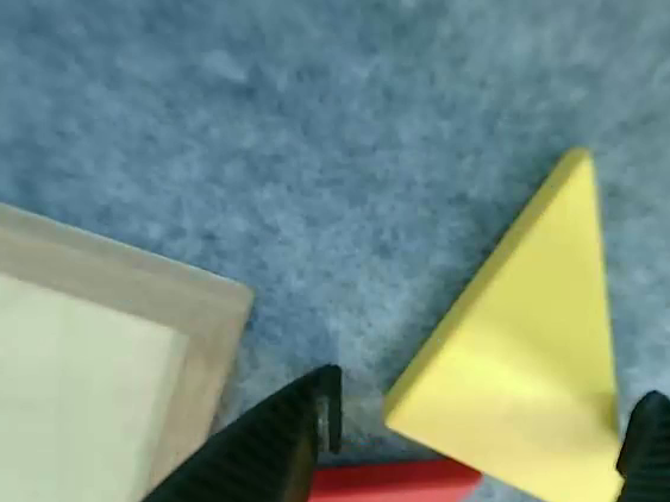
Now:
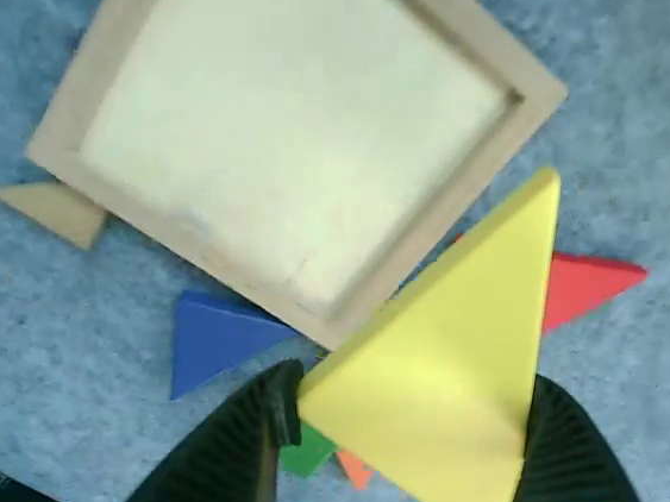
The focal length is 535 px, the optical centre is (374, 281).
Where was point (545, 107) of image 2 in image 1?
[226, 340]
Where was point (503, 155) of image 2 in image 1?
[204, 406]
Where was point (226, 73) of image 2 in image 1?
out of view
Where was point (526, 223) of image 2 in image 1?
moved
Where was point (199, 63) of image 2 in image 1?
out of view
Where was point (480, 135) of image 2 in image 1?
[171, 380]
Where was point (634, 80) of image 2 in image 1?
[350, 260]
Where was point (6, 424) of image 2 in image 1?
out of view
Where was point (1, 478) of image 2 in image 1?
out of view
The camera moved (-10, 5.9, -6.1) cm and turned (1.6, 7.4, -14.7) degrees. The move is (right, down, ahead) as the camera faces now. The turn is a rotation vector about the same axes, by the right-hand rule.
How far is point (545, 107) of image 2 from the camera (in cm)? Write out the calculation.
In image 1: (226, 340)
Lens distortion: small
Without the rotation = (226, 340) rotated by (-1.6, -7.4, 14.7) degrees = (136, 308)
Parallax in x = 136 - 545 = -409 px
Pixels from centre = 136 - 374 = -238 px
Depth = (focal length × move right - pixels from centre × move ahead) / parallax = (535 × (-10) - (-238) × (-6.1)) / (-409) = (-5350 - 1451.8) / (-409) = -6801.8 / (-409) = 16.6 cm
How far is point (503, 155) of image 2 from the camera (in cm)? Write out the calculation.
In image 1: (204, 406)
Lens distortion: small
Without the rotation = (204, 406) rotated by (-1.6, -7.4, 14.7) degrees = (93, 370)
Parallax in x = 93 - 503 = -410 px
Pixels from centre = 93 - 374 = -281 px
Depth = (focal length × move right - pixels from centre × move ahead) / parallax = (535 × (-10) - (-281) × (-6.1)) / (-410) = (-5350 - 1714.1) / (-410) = -7064.1 / (-410) = 17.2 cm
